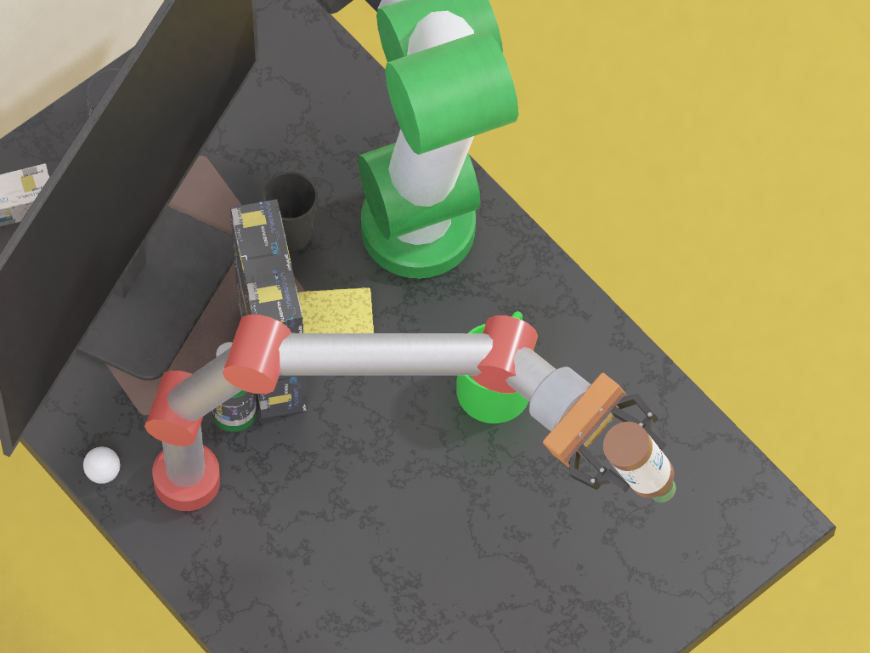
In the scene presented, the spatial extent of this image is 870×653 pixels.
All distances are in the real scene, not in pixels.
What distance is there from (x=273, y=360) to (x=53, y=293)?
1.050ft

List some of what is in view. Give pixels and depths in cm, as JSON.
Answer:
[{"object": "ball", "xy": [101, 465], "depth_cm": 412.2}, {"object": "monitor", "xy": [118, 219], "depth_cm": 407.5}]

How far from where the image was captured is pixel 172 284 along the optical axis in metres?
4.269

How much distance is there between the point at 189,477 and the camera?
409.6 centimetres

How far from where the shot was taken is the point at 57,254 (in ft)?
12.872

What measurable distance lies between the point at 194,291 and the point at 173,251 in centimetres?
6.1

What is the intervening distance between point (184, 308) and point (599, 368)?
0.501m

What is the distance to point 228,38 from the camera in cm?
417.2

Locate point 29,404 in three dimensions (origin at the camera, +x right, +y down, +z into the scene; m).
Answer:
(-0.463, 0.089, 4.056)

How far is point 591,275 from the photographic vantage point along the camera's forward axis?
5.335 m

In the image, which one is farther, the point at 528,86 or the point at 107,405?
the point at 528,86

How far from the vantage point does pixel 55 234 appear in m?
3.888

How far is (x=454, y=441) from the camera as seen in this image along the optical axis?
418.7 cm

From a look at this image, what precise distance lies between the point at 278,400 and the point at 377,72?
49.2cm

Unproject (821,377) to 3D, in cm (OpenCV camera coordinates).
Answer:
(57.1, 7.5, 525.9)

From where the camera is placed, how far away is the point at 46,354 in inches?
158.95

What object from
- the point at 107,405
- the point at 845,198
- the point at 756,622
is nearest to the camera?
the point at 107,405

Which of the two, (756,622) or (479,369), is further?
(756,622)
